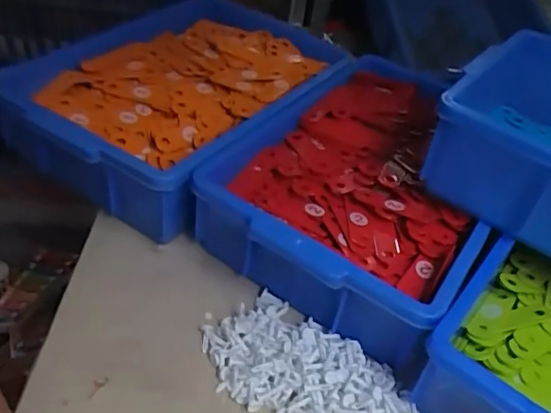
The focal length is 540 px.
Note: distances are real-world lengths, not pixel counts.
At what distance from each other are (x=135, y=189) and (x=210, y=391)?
0.607ft

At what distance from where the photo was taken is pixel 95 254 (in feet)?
1.71

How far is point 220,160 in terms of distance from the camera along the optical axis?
1.642 feet

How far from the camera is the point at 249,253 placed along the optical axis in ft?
1.55

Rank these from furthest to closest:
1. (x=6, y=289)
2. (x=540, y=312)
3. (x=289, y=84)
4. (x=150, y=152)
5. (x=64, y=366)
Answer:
(x=6, y=289), (x=289, y=84), (x=150, y=152), (x=540, y=312), (x=64, y=366)

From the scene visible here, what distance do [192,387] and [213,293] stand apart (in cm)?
9.2

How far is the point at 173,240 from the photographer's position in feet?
1.77

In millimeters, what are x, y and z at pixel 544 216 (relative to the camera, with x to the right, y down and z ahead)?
(215, 8, 427)

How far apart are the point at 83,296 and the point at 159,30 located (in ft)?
1.26

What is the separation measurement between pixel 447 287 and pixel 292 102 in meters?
0.27

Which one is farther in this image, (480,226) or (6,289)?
(6,289)

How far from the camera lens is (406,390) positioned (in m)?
0.44

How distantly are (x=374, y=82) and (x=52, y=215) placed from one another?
66.2 centimetres

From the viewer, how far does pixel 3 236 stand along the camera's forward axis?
1043 mm

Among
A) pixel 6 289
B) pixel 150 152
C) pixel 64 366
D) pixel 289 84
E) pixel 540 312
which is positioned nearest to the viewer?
pixel 64 366

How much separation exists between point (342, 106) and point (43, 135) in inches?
11.97

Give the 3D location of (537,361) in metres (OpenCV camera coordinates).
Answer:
(0.219, 0.129, 0.447)

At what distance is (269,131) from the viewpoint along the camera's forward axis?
1.782 ft

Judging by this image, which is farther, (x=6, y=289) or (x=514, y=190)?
(x=6, y=289)

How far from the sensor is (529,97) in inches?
22.21

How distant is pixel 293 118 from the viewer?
0.58 meters

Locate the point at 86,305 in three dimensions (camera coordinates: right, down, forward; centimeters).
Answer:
(-16.5, 8.7, 47.5)

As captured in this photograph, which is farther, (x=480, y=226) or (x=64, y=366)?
(x=480, y=226)
